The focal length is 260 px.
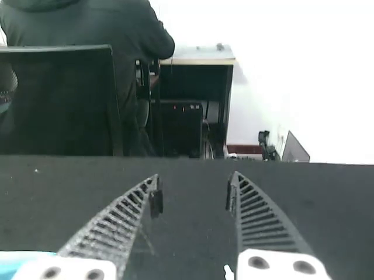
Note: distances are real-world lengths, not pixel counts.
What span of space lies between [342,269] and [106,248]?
28.7cm

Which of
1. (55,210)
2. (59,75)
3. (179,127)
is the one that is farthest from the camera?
(179,127)

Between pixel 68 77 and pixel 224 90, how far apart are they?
2.925ft

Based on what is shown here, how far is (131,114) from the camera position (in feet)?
2.677

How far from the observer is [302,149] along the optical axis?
45.79 inches

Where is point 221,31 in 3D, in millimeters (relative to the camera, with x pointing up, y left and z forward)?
(593, -165, 1436)

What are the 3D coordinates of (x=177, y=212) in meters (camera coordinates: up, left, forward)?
(-0.095, 0.019, 0.346)

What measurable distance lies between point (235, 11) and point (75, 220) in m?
1.357

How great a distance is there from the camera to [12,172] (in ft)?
1.373

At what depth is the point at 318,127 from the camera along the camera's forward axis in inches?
41.10

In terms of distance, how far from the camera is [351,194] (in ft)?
1.253

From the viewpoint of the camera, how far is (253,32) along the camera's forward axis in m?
1.408

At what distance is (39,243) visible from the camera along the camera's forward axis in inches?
11.91

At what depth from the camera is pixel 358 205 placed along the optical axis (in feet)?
1.189

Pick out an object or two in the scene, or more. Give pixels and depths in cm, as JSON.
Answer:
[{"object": "dark chair", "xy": [59, 99], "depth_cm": 66.2}]

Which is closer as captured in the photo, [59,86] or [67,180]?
[67,180]

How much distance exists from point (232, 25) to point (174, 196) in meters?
1.281

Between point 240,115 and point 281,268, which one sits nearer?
point 281,268
